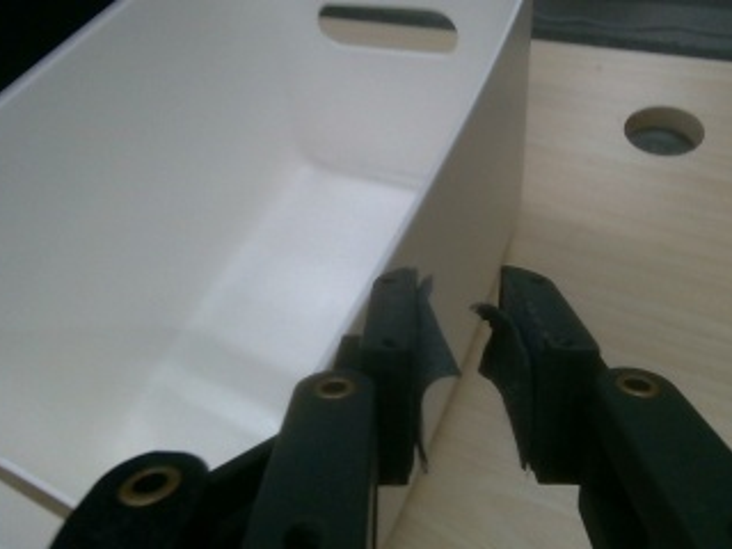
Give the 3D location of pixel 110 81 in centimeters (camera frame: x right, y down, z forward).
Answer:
(-12.3, -9.4, 25.3)

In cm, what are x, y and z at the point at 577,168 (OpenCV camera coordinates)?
(13.6, -6.8, 30.6)

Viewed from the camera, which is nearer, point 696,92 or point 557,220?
point 557,220

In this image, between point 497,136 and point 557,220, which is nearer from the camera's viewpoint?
point 497,136

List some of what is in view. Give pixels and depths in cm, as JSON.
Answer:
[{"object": "bin", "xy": [158, 229], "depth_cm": 28.9}]

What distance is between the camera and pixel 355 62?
28.6 centimetres

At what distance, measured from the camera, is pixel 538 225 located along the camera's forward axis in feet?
0.949

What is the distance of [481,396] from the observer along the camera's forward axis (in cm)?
24.2

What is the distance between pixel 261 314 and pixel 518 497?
0.554 ft

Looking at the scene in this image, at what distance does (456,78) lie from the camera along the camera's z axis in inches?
10.36

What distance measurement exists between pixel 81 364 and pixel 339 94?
0.673 ft

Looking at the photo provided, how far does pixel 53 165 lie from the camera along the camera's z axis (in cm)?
24.1

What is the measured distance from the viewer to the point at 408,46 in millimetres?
419

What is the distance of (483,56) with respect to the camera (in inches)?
9.75

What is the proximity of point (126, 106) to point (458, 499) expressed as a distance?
0.250 metres

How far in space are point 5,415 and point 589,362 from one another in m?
0.266

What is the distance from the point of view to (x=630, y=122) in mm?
322

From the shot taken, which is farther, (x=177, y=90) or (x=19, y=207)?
(x=177, y=90)
